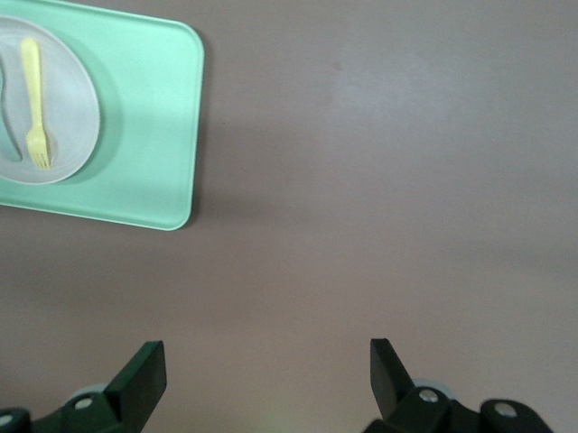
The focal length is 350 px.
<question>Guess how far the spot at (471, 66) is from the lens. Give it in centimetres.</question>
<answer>I'd estimate 42.5 centimetres.</answer>
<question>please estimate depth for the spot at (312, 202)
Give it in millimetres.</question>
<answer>Roughly 481 millimetres from the viewpoint.</answer>
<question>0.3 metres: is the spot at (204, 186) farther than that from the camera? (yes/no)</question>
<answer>yes</answer>
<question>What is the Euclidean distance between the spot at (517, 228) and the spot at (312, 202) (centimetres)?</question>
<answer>Approximately 29.1 centimetres.</answer>
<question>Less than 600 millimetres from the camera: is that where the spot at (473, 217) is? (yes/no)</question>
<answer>yes</answer>
